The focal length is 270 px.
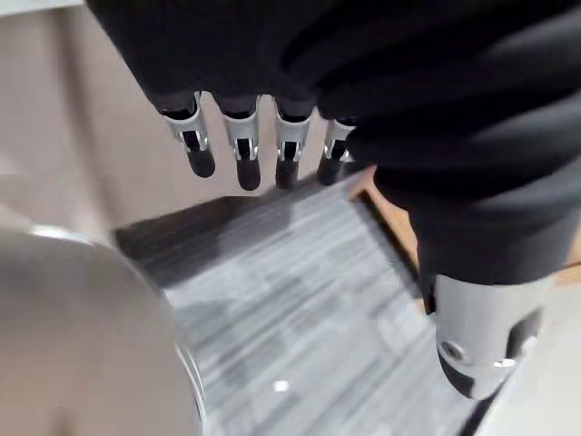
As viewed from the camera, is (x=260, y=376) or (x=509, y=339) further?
(x=260, y=376)

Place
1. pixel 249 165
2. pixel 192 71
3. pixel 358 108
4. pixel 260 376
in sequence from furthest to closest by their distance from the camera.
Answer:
1. pixel 260 376
2. pixel 249 165
3. pixel 192 71
4. pixel 358 108

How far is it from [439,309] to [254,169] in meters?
0.140

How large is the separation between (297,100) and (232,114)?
0.049m

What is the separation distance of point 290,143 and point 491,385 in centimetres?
13.0

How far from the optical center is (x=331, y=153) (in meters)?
0.148

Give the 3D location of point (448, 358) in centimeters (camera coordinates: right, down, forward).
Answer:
(4.8, 4.2, 8.8)

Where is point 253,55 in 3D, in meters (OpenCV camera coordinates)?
(-0.011, -0.044, 0.072)

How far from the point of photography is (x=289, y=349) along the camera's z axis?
601 millimetres

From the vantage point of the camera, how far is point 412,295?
79.6cm

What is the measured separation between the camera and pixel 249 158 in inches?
6.56

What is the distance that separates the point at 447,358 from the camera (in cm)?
8.9

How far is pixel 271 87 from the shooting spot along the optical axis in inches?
3.20

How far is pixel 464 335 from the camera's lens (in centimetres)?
7.8

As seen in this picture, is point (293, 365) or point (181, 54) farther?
point (293, 365)

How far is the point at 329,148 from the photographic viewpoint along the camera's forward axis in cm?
14.7

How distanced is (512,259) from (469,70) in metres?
0.040

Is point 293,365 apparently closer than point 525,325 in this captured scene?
No

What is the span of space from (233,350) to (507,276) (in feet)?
1.909

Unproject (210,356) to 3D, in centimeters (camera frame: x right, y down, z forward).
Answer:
(-17.3, 25.5, 54.2)

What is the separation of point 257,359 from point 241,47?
59.7 cm

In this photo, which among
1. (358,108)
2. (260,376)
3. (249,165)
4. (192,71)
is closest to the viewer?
(358,108)

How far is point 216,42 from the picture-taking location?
71 mm
